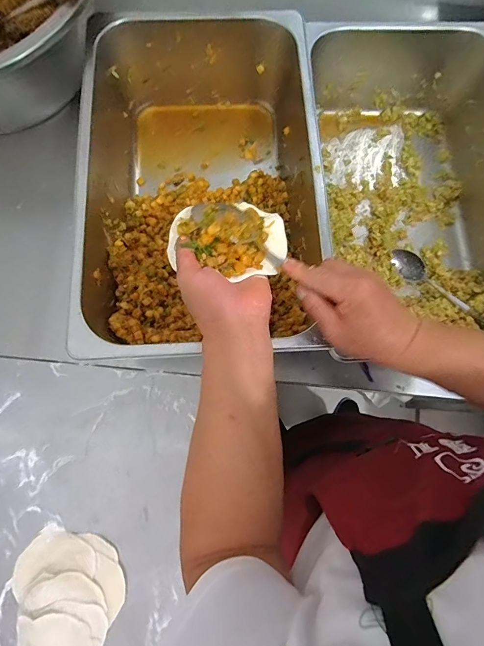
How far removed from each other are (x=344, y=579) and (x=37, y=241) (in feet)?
2.986

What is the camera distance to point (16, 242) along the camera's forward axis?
32.45 inches

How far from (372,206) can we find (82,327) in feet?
1.689

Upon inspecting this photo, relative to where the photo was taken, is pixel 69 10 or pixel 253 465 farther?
pixel 69 10

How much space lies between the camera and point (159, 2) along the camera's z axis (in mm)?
780

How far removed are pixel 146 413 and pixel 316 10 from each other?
2.992 feet

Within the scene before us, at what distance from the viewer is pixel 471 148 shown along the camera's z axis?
60.4 centimetres

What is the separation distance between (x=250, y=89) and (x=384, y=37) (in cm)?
22.9

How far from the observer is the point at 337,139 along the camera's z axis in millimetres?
668

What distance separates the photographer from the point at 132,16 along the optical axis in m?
0.520

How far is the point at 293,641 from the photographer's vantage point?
0.610 feet

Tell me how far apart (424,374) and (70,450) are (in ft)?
1.687

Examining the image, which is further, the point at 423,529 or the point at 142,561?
the point at 142,561

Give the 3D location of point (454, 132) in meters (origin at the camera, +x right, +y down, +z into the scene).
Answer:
(0.379, -0.340, 0.638)

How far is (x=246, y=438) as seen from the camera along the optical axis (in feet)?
1.043

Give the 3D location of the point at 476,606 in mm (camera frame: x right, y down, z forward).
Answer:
(111, 133, 168)

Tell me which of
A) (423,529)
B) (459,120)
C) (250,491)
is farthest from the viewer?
(459,120)

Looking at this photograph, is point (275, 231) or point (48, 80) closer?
point (275, 231)

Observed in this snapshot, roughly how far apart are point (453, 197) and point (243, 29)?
444 mm

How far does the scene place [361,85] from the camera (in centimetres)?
63.8

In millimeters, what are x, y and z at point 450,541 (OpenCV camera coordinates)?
(121, 127, 207)

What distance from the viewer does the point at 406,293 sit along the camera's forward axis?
1.955 feet

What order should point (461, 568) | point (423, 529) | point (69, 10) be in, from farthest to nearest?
point (69, 10), point (423, 529), point (461, 568)
